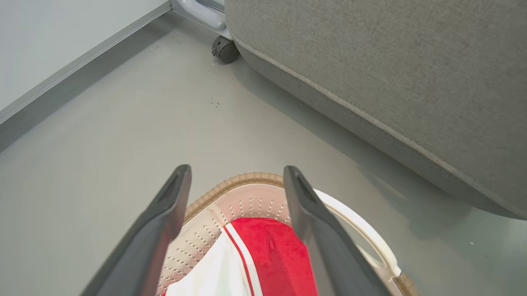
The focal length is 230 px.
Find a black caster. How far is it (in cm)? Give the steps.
Pixel: (225, 49)
Edges: (214, 40), (235, 60)
Apparent size = √((235 - 214)² + (60 - 40)²) = 29 px
Real size ≈ 6.1 cm
Depth = focal length × real size / apparent size = 230 × 6.1 / 29 = 48.4 cm
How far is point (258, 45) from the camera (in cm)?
35.9
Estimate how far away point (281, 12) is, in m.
0.290
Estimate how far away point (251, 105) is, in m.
0.462
